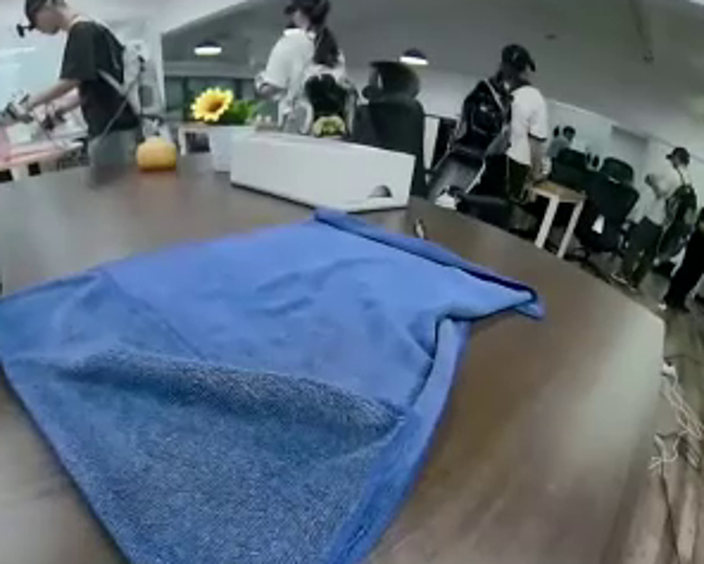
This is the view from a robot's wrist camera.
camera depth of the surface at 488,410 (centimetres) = 21
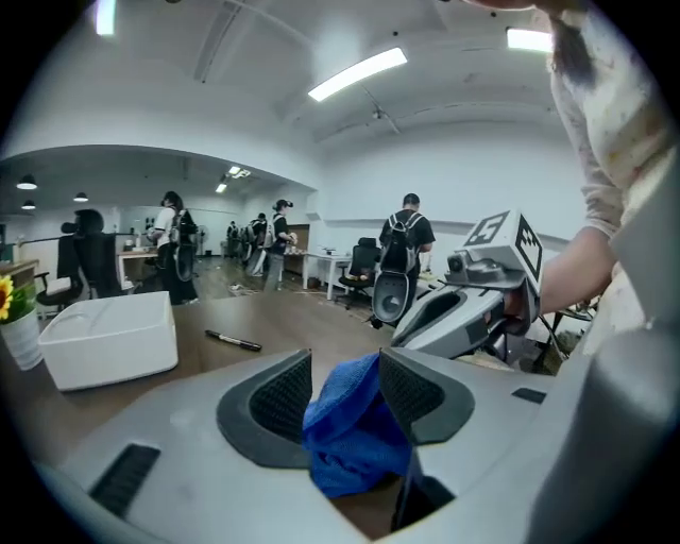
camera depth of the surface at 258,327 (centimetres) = 36
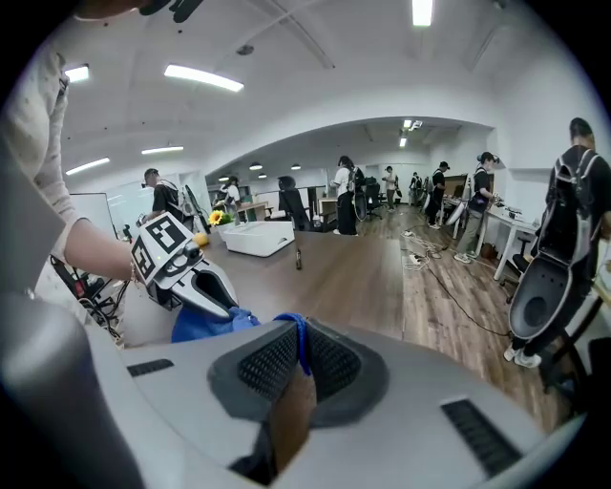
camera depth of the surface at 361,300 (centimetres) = 27
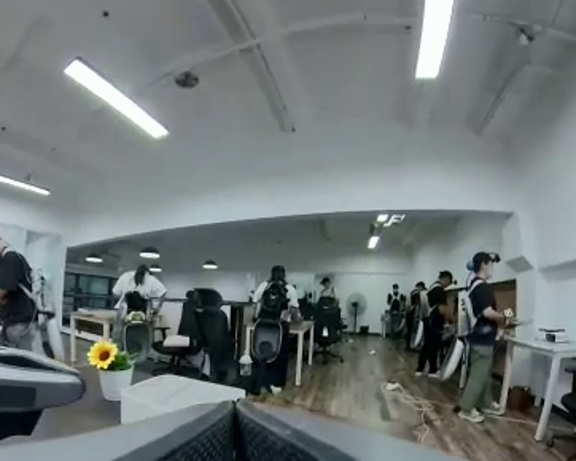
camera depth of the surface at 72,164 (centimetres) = 342
